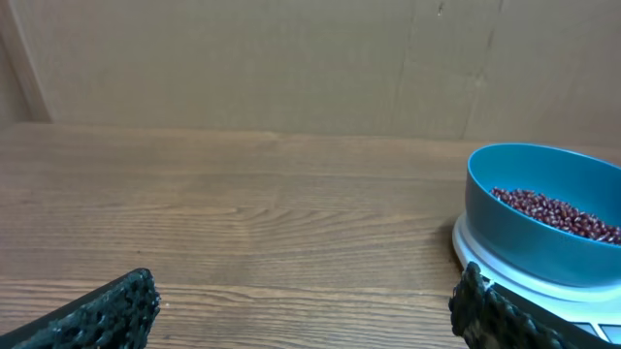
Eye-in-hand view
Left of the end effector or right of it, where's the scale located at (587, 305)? The scale located at (587, 305) lies to the gripper's right.
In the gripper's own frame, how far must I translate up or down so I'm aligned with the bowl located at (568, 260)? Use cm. The up/down offset of the bowl located at (568, 260) from the tool axis, in gripper coordinates, is 8.8 cm down.
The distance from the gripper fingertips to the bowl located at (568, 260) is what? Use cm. The gap from the gripper tips to the bowl located at (568, 260) is around 24.0 cm.
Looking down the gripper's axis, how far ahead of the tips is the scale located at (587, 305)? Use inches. The along-axis distance from the fingertips to the scale located at (587, 305) works out to 4.7 in.
